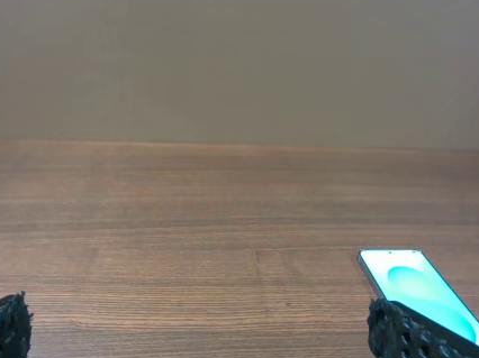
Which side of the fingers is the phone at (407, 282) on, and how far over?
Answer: 19.1 centimetres right
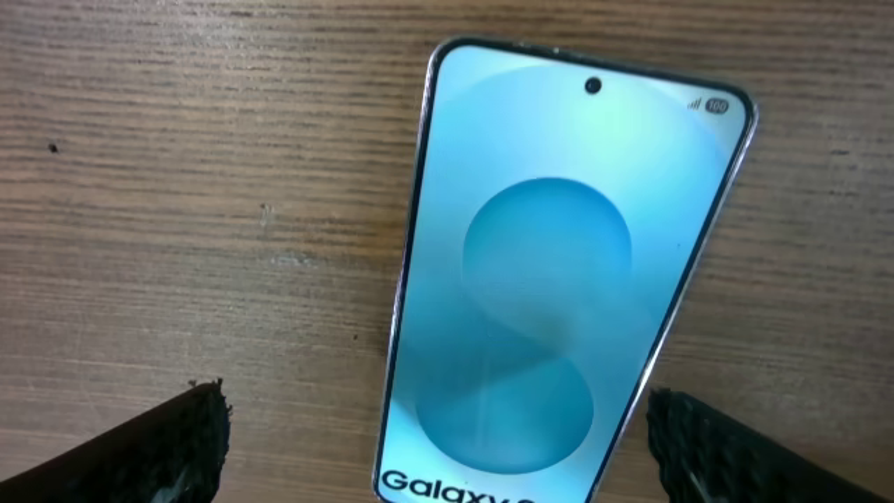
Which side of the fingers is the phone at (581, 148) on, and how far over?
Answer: 3.1 centimetres right
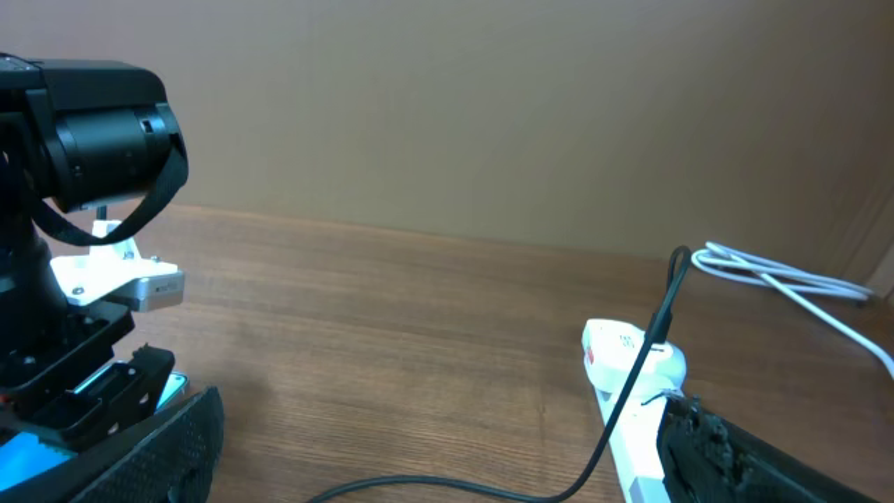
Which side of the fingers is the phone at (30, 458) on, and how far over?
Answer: 23.7 centimetres left
